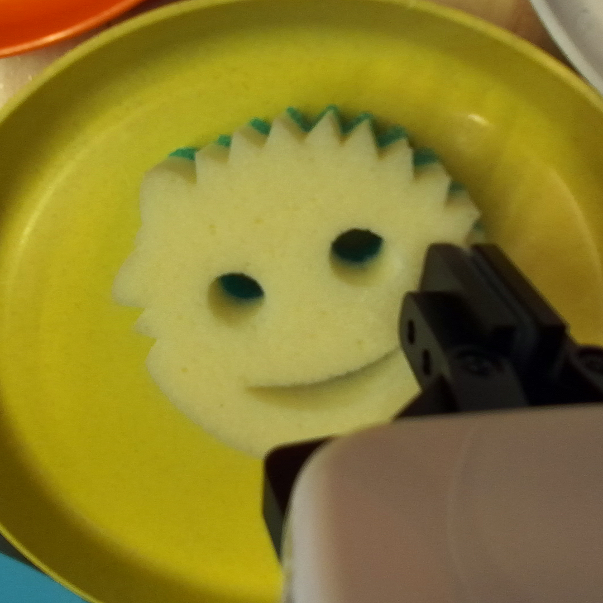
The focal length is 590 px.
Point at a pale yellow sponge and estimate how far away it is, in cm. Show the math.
Pixel: (296, 218)
Edges: (224, 442), (339, 117)
Size in pixels = sqrt((339 - 224)**2 + (442 - 117)**2) = 345 px
Real size ~ 9.8 cm
Distance = focal length * real size / size in pixels = 590 * 9.8 / 345 = 16.8 cm
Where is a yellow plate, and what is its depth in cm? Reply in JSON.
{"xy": [106, 484], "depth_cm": 24.6}
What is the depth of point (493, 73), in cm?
15.8
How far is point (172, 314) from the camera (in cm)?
16.6
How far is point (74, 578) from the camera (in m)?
0.243
